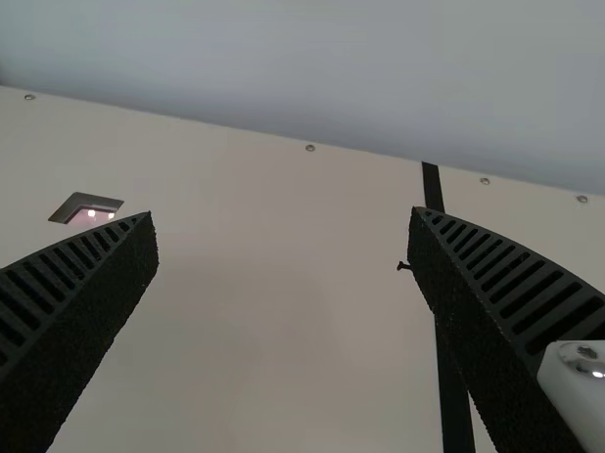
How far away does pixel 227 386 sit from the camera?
308 millimetres

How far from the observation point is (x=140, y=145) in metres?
0.532

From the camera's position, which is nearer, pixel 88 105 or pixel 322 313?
pixel 322 313

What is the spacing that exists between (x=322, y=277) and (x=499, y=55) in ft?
1.258

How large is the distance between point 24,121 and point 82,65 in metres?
0.136

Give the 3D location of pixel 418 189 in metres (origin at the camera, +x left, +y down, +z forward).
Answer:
(-0.159, -0.051, 0.524)

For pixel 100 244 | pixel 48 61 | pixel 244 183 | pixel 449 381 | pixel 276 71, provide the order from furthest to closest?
pixel 48 61
pixel 276 71
pixel 244 183
pixel 449 381
pixel 100 244

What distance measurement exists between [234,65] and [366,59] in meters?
0.194

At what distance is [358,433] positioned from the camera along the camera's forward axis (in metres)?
0.292

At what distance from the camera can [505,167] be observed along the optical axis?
1.957ft

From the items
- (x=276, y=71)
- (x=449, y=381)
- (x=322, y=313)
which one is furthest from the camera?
(x=276, y=71)

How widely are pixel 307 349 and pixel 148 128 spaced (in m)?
0.410

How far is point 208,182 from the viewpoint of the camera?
0.489 m

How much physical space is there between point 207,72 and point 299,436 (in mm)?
513

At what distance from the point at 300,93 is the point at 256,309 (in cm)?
35.7

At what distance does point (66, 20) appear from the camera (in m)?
0.566

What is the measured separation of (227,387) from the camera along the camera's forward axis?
0.308 m

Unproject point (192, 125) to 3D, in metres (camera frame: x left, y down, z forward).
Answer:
(0.167, -0.153, 0.581)

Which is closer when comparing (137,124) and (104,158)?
(104,158)

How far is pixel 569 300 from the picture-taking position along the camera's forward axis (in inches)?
2.82

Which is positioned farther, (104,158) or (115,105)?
(115,105)

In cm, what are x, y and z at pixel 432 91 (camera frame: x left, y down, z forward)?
(-18.6, -19.4, 54.7)

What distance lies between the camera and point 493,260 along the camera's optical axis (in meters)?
0.088
